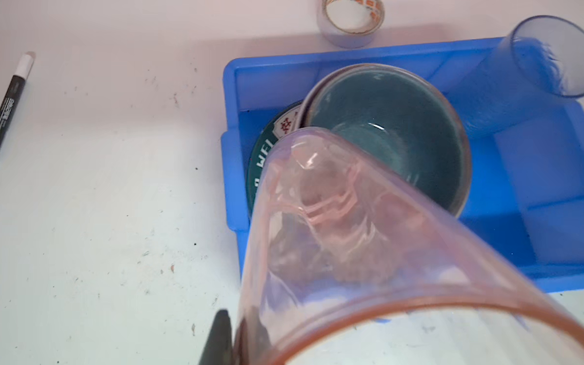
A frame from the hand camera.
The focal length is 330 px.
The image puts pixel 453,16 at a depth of 521 mm.
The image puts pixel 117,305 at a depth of 352 mm.
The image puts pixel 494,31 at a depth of 526 mm.
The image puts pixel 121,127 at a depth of 393 mm.
